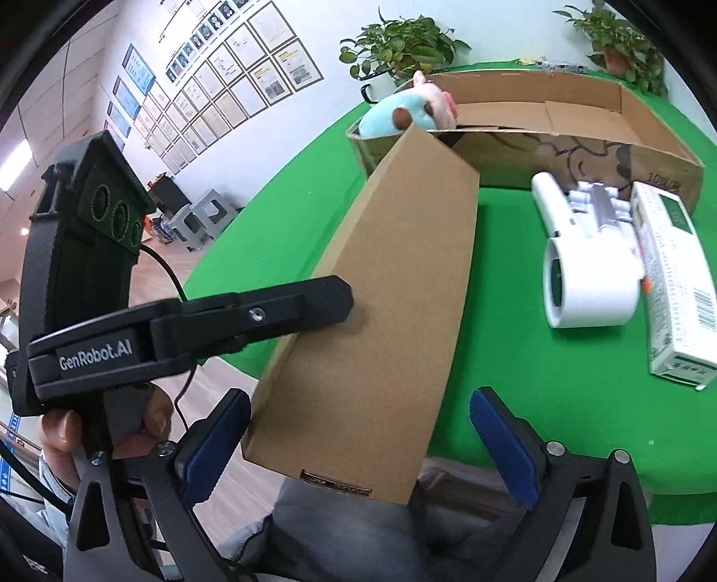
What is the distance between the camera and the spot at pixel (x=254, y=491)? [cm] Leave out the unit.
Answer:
103.1
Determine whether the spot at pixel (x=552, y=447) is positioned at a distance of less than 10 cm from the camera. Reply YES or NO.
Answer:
YES
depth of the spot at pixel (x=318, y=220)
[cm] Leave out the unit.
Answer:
36.1
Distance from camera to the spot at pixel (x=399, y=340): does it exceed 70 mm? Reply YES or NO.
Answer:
YES
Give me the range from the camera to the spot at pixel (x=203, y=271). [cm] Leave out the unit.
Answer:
45.9
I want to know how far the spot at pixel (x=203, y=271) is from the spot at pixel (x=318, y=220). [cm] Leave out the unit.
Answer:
26.2
